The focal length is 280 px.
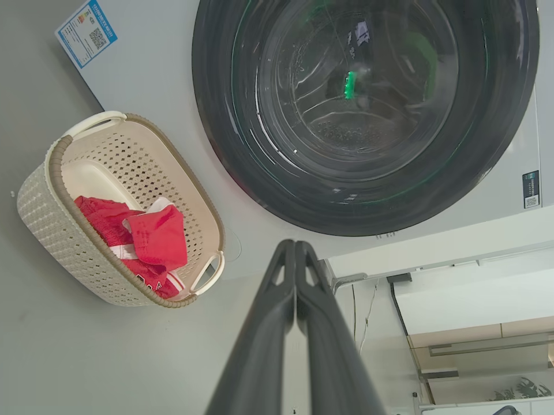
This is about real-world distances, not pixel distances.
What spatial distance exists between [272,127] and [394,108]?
0.197 metres

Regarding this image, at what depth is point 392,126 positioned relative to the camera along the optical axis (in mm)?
443

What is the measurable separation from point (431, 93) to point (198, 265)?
1.457ft

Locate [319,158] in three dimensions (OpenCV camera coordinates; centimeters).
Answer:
(7.5, -8.4, 48.8)

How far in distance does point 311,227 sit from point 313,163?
0.362 ft

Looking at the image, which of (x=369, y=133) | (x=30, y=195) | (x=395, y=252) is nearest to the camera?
(x=30, y=195)

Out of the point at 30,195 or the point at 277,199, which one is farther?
the point at 277,199

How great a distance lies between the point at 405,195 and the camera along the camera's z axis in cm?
44.5

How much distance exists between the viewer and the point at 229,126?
1.470ft

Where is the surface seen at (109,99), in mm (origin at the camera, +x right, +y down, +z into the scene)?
(-274, -177, 485)

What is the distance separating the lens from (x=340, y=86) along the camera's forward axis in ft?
1.508

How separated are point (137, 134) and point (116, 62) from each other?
0.118 meters

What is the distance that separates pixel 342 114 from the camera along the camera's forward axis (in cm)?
47.3

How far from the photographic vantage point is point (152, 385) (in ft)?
1.640

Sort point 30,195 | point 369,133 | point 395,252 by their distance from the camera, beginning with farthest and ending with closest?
1. point 395,252
2. point 369,133
3. point 30,195

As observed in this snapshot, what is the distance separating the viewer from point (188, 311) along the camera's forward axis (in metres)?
0.635

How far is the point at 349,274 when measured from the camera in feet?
4.270

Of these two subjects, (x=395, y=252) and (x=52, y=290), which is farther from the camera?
(x=395, y=252)

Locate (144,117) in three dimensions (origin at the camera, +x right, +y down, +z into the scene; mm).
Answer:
(-217, -147, 485)

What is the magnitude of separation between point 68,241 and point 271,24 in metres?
0.384

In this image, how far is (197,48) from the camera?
1.353 feet

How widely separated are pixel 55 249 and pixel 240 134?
11.20 inches

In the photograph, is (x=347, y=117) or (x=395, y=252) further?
(x=395, y=252)
